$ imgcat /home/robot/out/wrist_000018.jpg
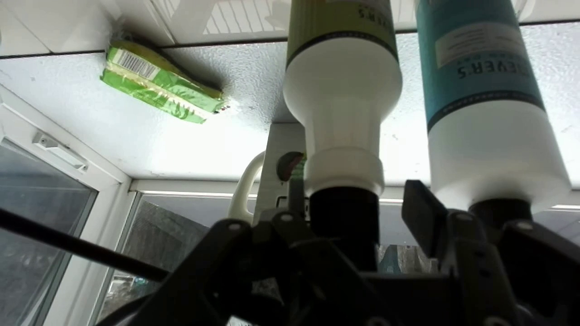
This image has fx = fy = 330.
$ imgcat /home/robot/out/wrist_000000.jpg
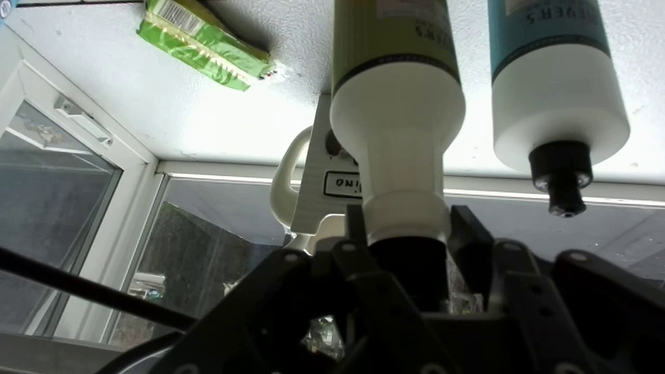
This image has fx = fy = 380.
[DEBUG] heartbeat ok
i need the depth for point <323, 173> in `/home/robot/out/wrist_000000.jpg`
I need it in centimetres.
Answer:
40.1
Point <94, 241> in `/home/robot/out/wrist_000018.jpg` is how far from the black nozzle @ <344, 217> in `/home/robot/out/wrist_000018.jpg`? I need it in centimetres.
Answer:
60.0
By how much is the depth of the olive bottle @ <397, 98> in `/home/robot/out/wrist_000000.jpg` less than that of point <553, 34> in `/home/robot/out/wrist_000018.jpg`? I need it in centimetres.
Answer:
11.3
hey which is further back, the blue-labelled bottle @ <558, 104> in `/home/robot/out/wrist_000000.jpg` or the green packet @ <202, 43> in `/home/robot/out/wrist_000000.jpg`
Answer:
green packet
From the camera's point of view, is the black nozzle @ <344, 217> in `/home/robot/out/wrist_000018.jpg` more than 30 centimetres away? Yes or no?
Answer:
no
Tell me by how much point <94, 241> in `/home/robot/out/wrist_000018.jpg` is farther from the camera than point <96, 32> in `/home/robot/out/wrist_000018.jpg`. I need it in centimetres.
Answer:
26.5
